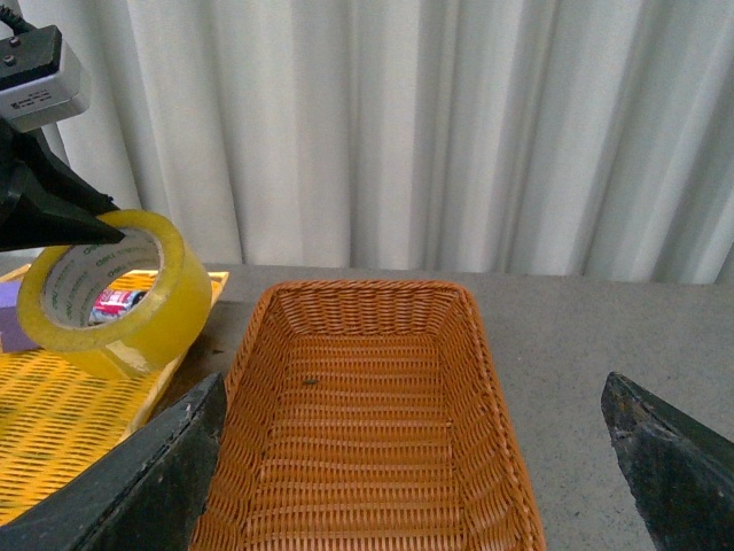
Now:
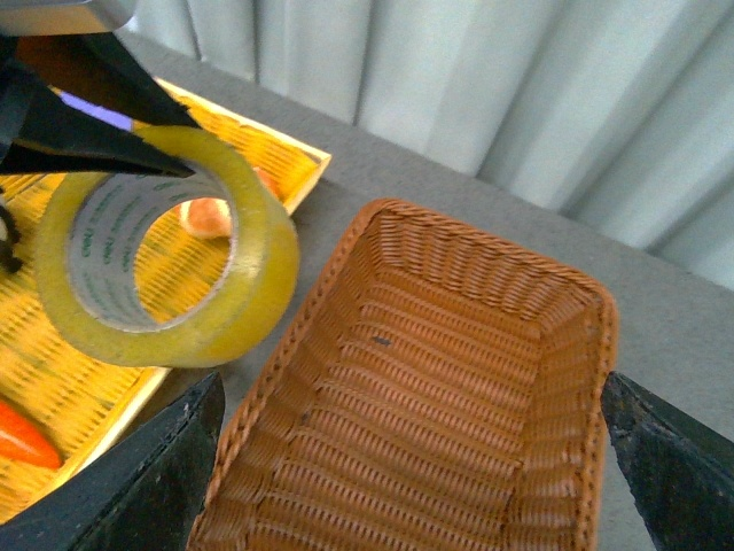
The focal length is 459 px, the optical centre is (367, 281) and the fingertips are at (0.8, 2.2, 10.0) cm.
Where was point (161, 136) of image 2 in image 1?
[104, 215]
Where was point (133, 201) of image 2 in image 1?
[82, 275]
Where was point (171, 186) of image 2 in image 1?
[108, 260]
